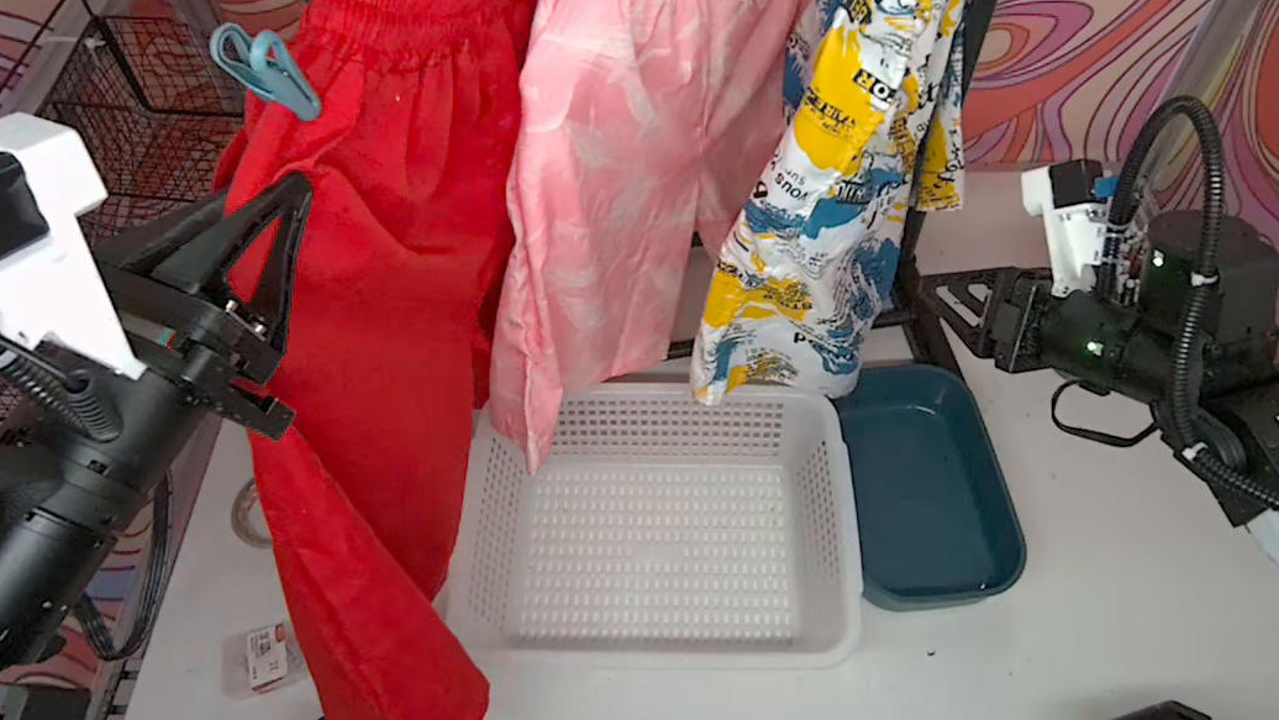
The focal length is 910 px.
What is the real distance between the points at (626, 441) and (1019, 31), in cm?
69.2
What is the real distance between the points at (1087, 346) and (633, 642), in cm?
49.3
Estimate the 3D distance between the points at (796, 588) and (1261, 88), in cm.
77.6
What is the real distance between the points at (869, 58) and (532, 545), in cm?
58.4
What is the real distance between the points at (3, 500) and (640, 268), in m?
0.558
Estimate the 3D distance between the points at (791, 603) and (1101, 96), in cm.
77.6
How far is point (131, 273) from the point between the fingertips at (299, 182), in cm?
7.8
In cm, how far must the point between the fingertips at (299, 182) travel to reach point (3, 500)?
16.1
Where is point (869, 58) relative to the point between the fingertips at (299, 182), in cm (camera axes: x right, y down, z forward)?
29.0, -9.4, 17.6
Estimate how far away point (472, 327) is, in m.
0.692
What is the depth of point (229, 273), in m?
0.353
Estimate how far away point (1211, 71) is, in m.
1.114
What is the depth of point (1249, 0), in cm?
103.4
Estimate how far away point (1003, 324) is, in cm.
60.3
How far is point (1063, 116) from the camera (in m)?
1.206
